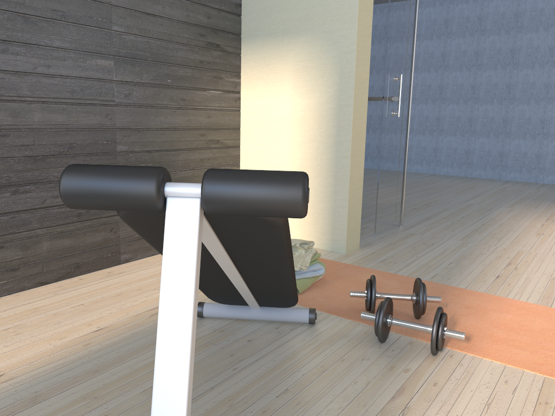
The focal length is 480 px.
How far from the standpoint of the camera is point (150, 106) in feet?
9.06

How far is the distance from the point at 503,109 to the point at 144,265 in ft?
20.8

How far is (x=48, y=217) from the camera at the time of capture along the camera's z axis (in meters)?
2.34

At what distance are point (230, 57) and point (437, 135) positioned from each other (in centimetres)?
542

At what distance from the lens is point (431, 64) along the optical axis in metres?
7.70

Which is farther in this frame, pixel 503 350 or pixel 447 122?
pixel 447 122

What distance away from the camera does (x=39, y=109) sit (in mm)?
2240

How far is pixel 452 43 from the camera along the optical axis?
24.5 feet

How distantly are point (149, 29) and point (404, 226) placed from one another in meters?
2.43

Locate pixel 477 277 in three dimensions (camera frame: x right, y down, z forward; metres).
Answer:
(1.11, 0.38, 2.66)

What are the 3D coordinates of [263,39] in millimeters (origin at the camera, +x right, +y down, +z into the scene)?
(-96, -1125, 3203)

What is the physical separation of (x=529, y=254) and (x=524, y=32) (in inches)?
199

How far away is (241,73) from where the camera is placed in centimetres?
335

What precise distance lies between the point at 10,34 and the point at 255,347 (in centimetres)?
170

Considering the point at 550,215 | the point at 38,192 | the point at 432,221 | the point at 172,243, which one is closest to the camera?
the point at 172,243

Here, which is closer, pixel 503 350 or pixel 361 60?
pixel 503 350

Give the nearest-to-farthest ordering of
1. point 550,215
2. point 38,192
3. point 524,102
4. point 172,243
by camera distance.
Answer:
point 172,243, point 38,192, point 550,215, point 524,102

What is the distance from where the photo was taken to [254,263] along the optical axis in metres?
1.27

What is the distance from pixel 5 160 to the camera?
2.15 meters

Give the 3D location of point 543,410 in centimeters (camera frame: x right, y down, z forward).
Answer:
(79, 60, 144)

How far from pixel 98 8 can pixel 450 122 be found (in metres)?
6.40

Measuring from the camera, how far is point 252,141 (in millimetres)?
3369

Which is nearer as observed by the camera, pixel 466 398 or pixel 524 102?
pixel 466 398
